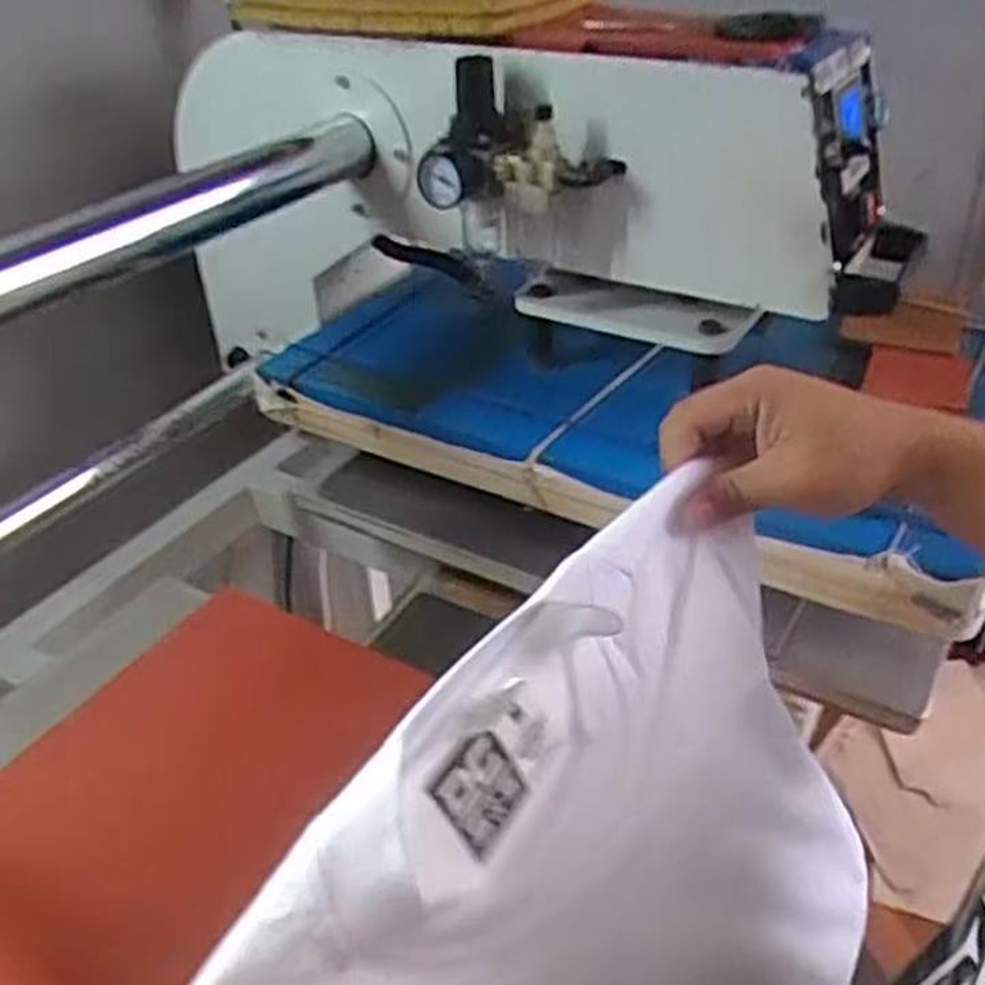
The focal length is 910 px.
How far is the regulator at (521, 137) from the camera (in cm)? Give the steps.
Edges: (417, 168), (627, 168)
Physical size ≈ 14.5 cm
Size in the image = 627 - 417 = 210 px
Distance from the camera = focal length * physical size / size in the image = 910 * 14.5 / 210 = 62.8 cm
